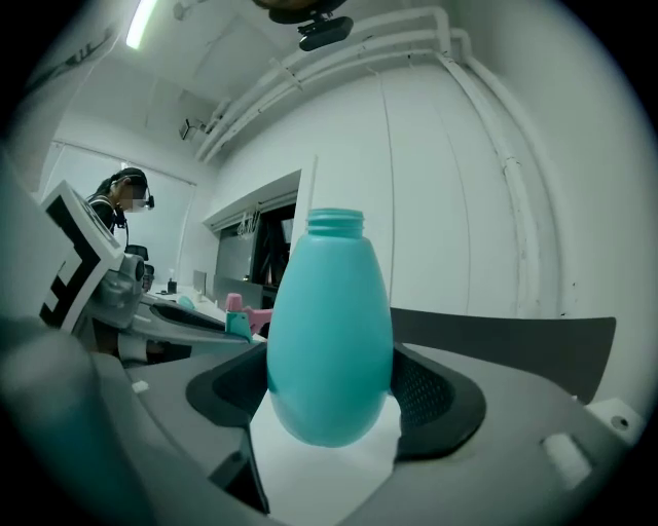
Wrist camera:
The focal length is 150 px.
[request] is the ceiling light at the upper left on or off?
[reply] The light is on.
[request] Depth ordering question: point column 417, row 233 in front of the teal spray bottle located at column 329, row 340 relative to the camera?
[reply] No
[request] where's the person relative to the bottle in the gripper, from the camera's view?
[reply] behind it, to the left
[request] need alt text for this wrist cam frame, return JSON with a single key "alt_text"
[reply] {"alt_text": "Fisheye view of a teal bottle between dark gripper jaws in a white room, with a person wearing headgear in the background on the left."}
